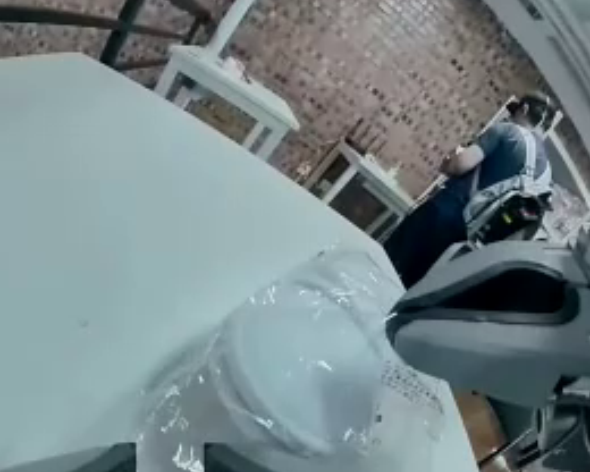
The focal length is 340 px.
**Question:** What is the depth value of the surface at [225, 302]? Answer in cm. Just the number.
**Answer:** 21.4

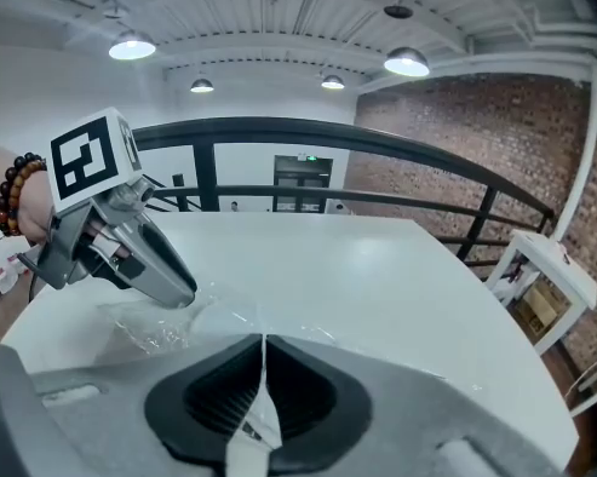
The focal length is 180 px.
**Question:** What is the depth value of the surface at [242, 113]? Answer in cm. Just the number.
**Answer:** 437.8

